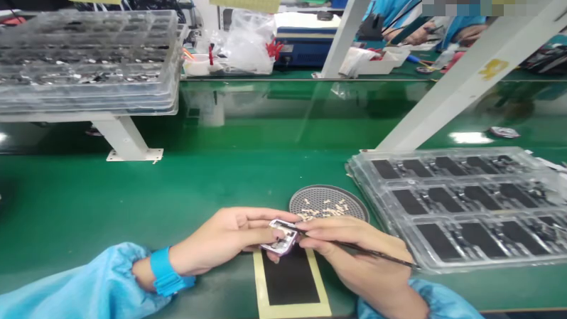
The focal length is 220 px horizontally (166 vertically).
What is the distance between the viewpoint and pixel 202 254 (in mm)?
200

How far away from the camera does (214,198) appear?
1.147 ft

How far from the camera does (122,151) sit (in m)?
0.345

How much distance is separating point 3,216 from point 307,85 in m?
0.873

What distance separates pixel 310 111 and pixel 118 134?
706 mm

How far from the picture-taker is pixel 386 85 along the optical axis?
101.3cm

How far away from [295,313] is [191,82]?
0.771 metres

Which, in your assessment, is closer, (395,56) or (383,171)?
(383,171)

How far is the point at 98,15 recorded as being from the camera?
0.444 metres

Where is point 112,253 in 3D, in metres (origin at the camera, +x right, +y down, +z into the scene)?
(-0.167, 0.122, 0.184)

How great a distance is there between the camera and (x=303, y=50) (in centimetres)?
74.5

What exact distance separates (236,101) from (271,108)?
0.485 ft

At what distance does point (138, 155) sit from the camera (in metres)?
0.360

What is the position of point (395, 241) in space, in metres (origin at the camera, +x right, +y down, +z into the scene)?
(0.104, 0.105, 0.231)

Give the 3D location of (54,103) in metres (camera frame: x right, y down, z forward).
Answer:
(-0.280, -0.092, 0.227)

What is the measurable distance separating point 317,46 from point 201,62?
0.379 m

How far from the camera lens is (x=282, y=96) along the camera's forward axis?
0.851m

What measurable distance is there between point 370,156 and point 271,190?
0.606 feet

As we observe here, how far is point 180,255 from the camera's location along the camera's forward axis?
0.197 meters
